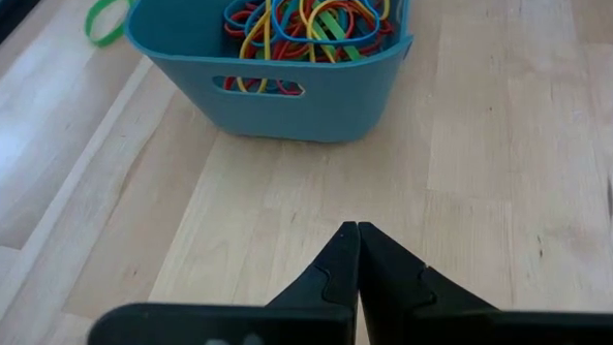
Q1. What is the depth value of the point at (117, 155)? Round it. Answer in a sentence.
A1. It's 24cm away.

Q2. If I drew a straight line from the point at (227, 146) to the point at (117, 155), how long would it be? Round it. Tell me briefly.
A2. 8cm

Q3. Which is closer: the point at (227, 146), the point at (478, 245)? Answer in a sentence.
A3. I'd say the point at (478, 245).

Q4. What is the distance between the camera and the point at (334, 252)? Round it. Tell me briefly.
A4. 8cm or so.

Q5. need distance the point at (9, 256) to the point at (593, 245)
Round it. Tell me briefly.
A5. Just about 33cm.

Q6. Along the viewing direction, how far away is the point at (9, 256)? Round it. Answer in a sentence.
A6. It's roughly 21cm from the lens.

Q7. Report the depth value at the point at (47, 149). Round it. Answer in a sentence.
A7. It's about 25cm away.

